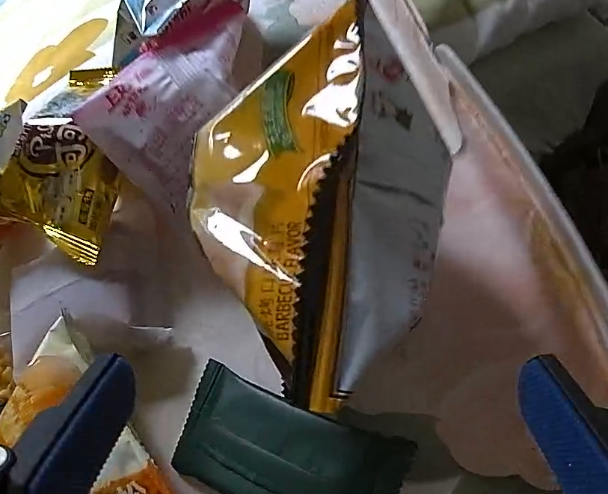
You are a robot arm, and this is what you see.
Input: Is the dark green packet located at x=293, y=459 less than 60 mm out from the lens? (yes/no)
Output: No
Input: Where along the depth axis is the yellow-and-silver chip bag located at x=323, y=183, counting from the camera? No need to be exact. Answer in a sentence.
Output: The distance between the camera and the yellow-and-silver chip bag located at x=323, y=183 comes out to 90 mm.
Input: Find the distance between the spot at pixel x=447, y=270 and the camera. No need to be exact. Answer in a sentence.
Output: From the lens, the spot at pixel x=447, y=270 is about 166 mm away.
